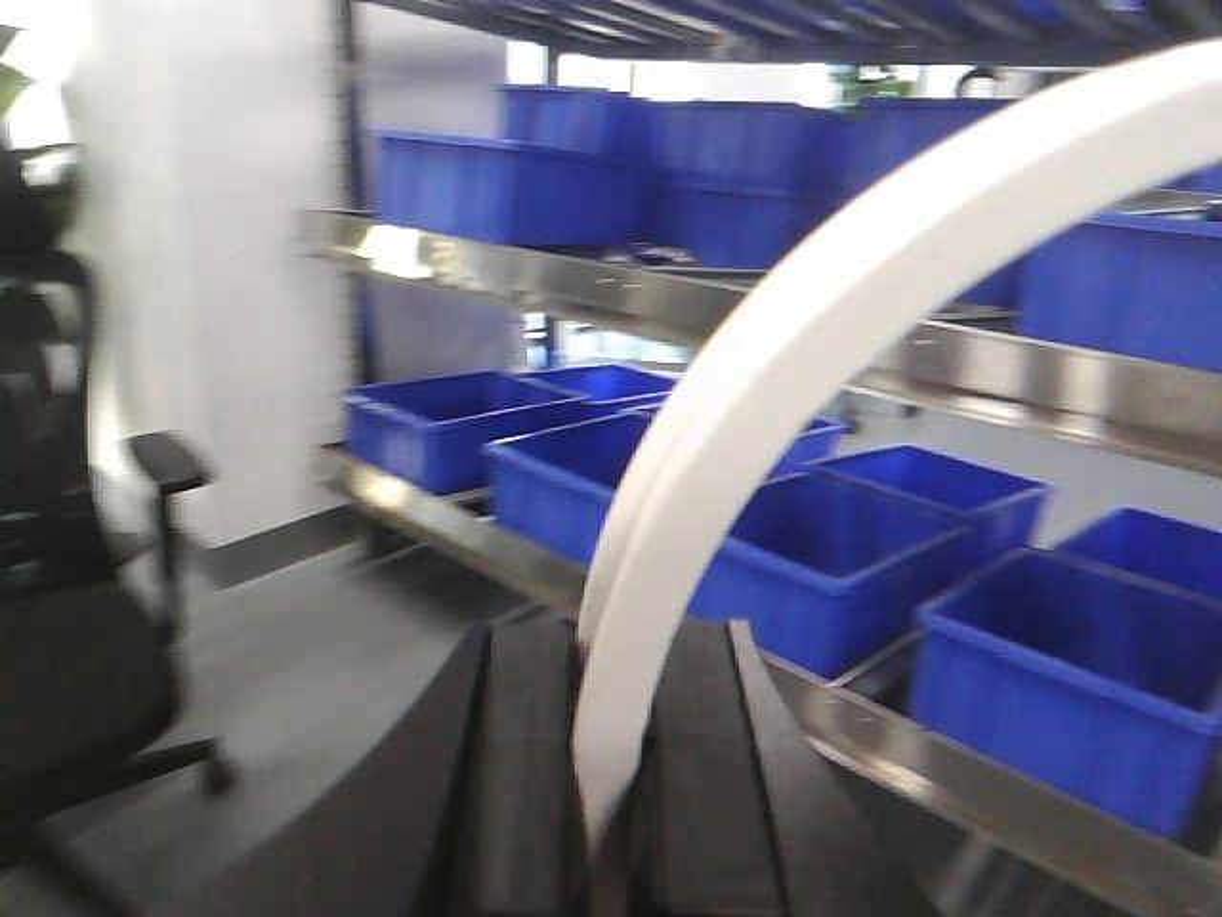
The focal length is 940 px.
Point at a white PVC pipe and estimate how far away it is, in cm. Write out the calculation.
Position in the image: (802, 314)
Endpoints: (584, 668), (1136, 59)
Span in pixels = sqrt((1136 - 584)^2 + (668 - 59)^2) = 822 px
Physical span ≈ 7.1 cm
Depth = focal length * physical span / span in pixels = 940 * 7.1 / 822 = 8.1 cm
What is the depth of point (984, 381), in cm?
110.4
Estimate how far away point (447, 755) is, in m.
0.082
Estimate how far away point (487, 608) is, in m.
2.219
